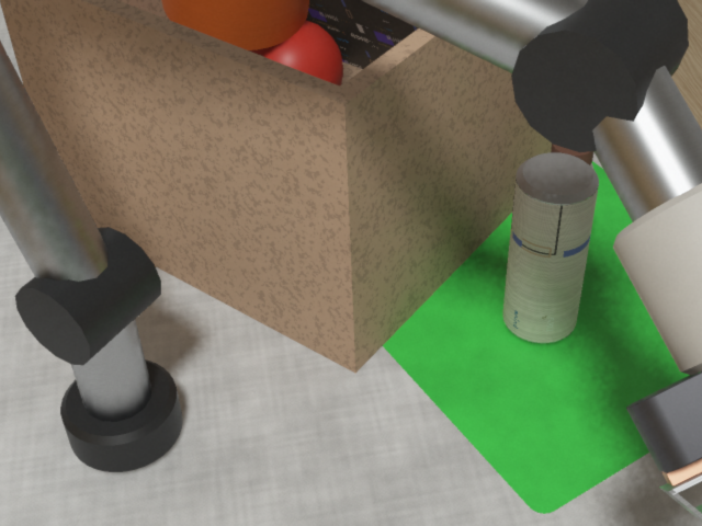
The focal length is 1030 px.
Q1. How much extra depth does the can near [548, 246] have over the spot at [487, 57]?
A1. The can near [548, 246] is 9.1 in farther back.

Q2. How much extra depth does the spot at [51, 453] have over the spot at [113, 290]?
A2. The spot at [51, 453] is 3.6 in farther back.

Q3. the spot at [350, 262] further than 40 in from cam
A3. Nope

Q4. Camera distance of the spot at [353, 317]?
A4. It's about 26.7 in away.

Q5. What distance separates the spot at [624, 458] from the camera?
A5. Estimated at 25.7 in.

